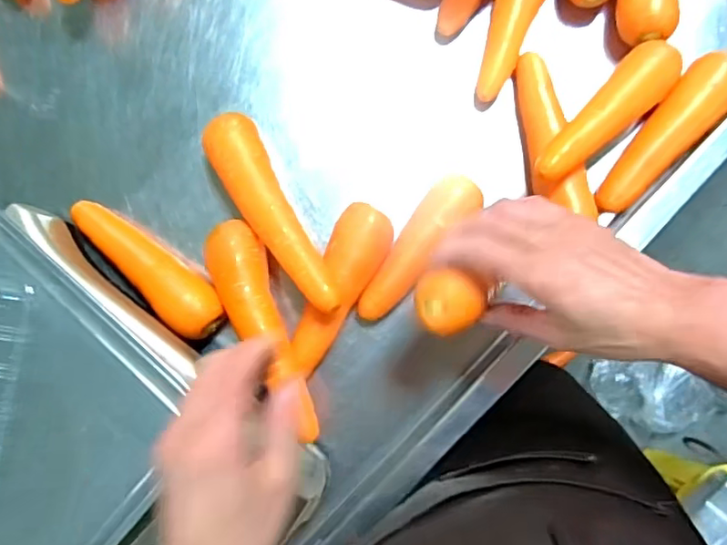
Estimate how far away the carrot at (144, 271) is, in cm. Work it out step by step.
Opposite edges: (84, 200), (207, 336)
Physical size ≈ 15.7 cm
Apparent size = sqrt((207 - 84)^2 + (336 - 200)^2) = 183 px
Focal length ≈ 580 px
Depth = focal length * physical size / apparent size = 580 * 15.7 / 183 = 49.8 cm
